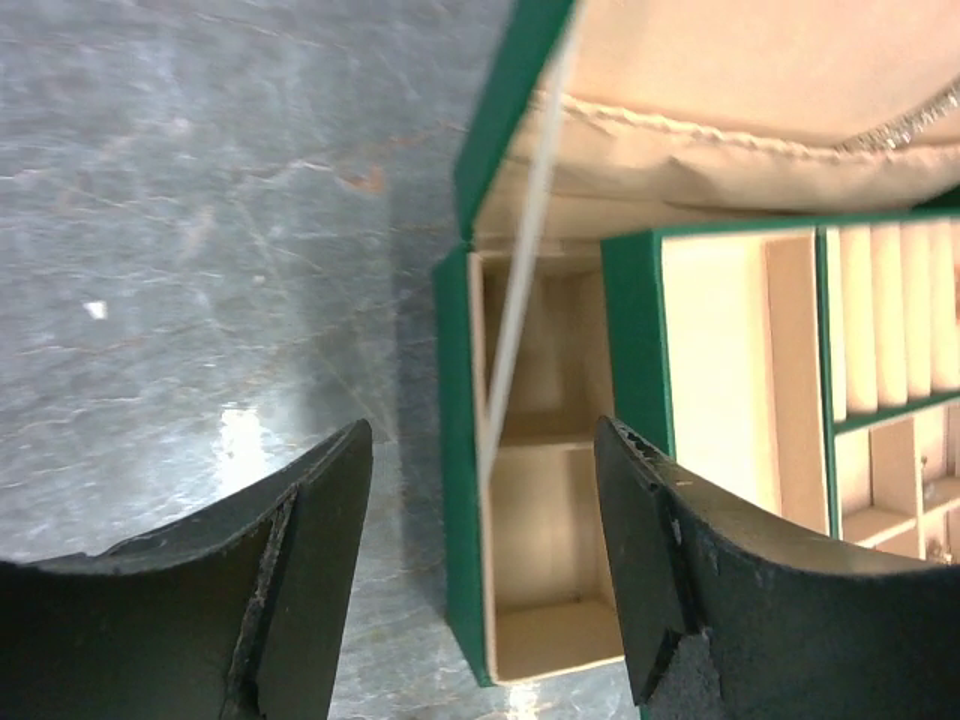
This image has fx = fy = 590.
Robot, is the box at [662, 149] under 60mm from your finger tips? No.
